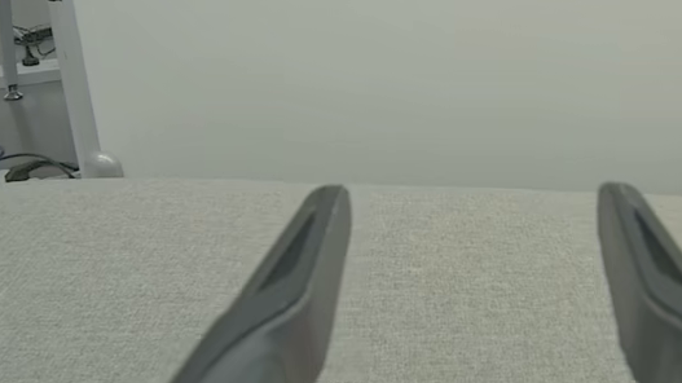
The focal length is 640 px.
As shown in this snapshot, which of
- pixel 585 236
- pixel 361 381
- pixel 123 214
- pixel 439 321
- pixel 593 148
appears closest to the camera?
pixel 361 381

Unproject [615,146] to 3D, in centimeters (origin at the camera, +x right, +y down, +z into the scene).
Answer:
(31.2, -5.1, 68.1)

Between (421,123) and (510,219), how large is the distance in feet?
0.95

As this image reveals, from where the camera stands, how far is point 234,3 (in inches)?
26.73

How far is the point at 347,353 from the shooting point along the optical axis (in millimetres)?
320

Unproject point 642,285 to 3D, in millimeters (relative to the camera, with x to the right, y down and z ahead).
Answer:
(40, 13, 79)

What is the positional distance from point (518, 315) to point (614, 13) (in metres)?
0.41

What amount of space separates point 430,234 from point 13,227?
10.74 inches

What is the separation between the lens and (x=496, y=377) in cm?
30.1

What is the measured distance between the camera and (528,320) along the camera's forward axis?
1.094 feet

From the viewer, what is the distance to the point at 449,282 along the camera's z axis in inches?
14.40

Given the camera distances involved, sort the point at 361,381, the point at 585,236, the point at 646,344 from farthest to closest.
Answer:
1. the point at 585,236
2. the point at 361,381
3. the point at 646,344

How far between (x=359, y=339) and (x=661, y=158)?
0.51 metres

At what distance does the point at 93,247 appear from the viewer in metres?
0.42

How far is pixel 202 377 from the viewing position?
0.07m

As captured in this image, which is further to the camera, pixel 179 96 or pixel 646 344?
pixel 179 96

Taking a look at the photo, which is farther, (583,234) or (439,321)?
(583,234)

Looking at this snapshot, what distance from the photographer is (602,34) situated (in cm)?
62.3

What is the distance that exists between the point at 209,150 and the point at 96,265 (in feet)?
1.27

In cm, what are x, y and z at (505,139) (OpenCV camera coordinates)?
(18.7, -6.0, 70.2)

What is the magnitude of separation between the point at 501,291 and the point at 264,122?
44.6 cm

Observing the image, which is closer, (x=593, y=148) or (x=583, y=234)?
(x=583, y=234)

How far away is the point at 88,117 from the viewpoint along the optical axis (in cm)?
78.5
